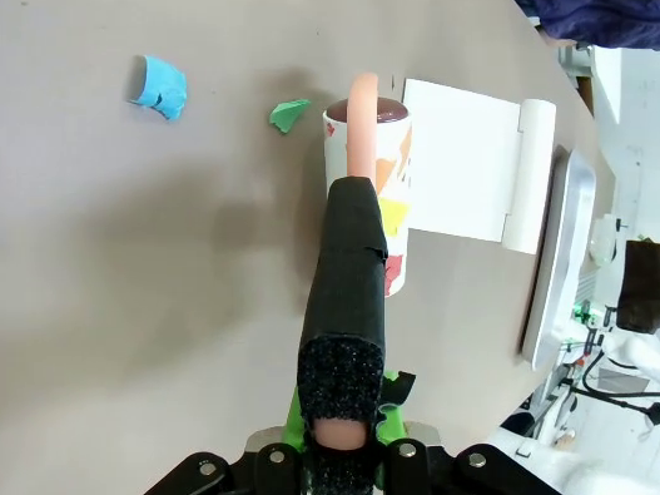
Query: Quick one: depth of the stand near (470, 177)? No need to be exact. Say it as you would aloud.
Result: Thirty centimetres.
Query: If I drew a straight line from the handle near (347, 310) to the roller near (362, 134), how long would it be? No need to be exact. Say it as you would aloud.
Result: Nine centimetres.
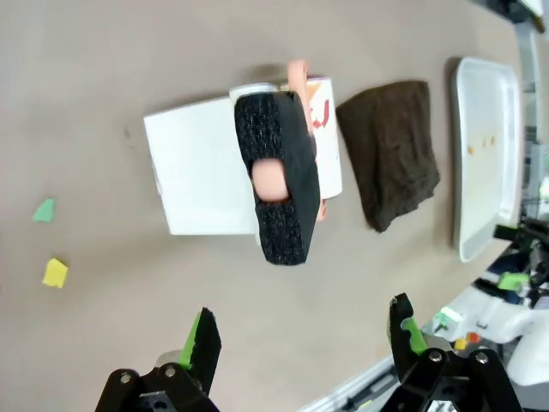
Query: Quick one: depth of the surface at (10, 142)? No need to be exact. Say it as you would aloud.
Result: Eighteen centimetres.
Query: If I drew a straight line from the surface at (523, 146) to the handle near (274, 180), how long would it be? No need to be exact. Say it as you would aloud.
Result: Eighty-two centimetres.
